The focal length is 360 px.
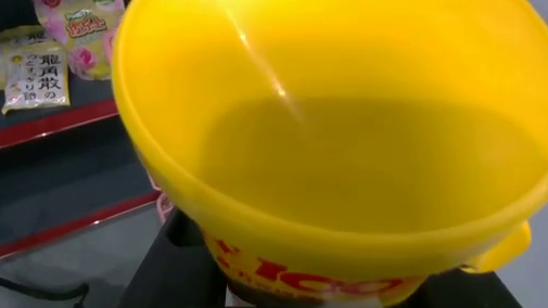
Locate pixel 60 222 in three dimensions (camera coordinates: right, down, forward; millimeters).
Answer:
(-639, 207, 1046)

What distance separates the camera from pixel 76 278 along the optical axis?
1.075 meters

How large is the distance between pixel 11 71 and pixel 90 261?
0.614m

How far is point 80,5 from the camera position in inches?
28.28

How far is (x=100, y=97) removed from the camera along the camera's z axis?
80.7cm

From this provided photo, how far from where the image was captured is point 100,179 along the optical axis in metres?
1.118

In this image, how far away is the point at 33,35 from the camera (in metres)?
0.859

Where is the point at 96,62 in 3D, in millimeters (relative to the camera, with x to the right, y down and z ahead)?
(-402, -205, 793)

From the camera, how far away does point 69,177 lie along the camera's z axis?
1.108 meters

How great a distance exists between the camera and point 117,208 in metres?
1.100

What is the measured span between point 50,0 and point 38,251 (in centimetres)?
77.7

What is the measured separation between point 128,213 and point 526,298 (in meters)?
1.402

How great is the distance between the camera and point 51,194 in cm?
107.7

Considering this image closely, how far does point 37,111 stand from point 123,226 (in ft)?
1.699

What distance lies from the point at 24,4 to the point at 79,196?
550 mm

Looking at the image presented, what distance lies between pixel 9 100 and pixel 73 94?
12.2 centimetres

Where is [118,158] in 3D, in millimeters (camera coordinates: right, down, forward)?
(-512, 19, 1156)

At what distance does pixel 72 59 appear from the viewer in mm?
783
